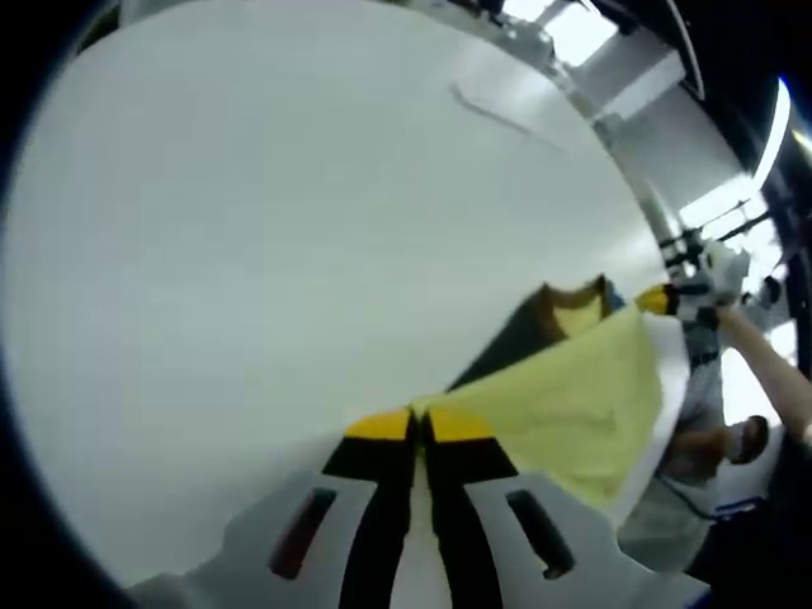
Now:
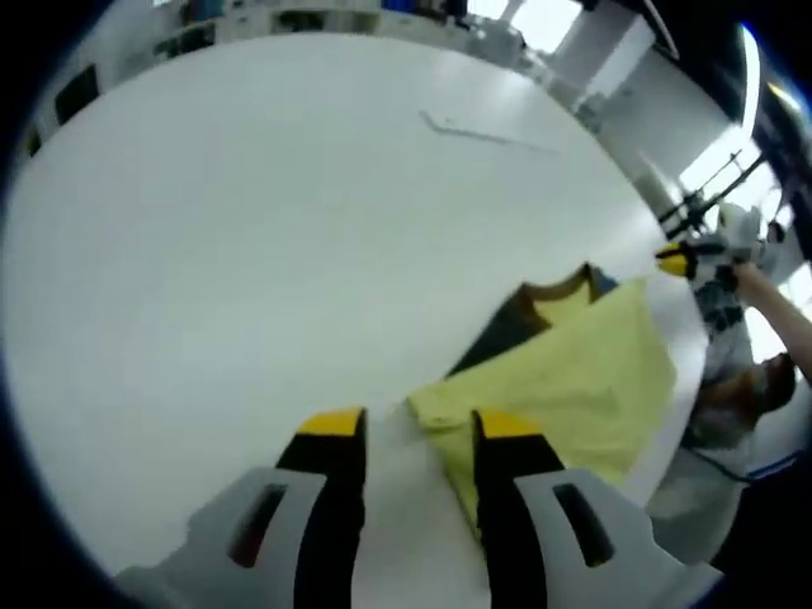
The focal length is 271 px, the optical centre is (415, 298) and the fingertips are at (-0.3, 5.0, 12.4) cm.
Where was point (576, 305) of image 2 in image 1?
[589, 317]
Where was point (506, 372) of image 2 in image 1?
[515, 384]
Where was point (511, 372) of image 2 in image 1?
[519, 385]
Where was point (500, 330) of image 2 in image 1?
[517, 334]
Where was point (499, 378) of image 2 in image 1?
[509, 390]
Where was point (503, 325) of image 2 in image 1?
[519, 328]
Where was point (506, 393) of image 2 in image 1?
[513, 408]
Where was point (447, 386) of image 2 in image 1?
[455, 396]
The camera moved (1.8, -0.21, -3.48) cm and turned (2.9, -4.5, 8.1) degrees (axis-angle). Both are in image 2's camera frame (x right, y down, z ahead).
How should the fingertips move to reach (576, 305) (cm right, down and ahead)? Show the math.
Same point in image 1: (589, 317)
Lens distortion: too large to triangulate
Estimated depth ≈ 23.8 cm
Right of the camera ≈ 16.1 cm
Down from the camera ≈ 0.7 cm
Offset = (right, down, depth) - fingertips = (16.1, 0.7, 23.8) - (-0.3, 5.0, 12.4) = (16.4, -4.3, 11.4) cm
Between the fingers? no
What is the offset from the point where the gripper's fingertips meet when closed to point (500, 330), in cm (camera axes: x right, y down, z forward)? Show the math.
Same point in image 1: (517, 334)
Lens distortion: small
With the camera's turn undone = (517, 334) rotated by (-2.9, 4.5, -8.1) degrees = (548, 333)
Disparity in x = 548 - 500 = 48 px
Pixels from centre = 548 - 415 = 133 px
Depth = (focal length * move right - pixels from centre * move ahead) / disparity = (271 * 1.8 - 133 * (-3.48)) / 48 = (487.8 - (-462.84)) / 48 = 950.64 / 48 = 19.8 cm
Right of the camera ≈ 6.4 cm
Down from the camera ≈ 2.4 cm
Offset = (right, down, depth) - fingertips = (6.4, 2.4, 19.8) - (-0.3, 5.0, 12.4) = (6.7, -2.6, 7.4) cm
Between the fingers? no
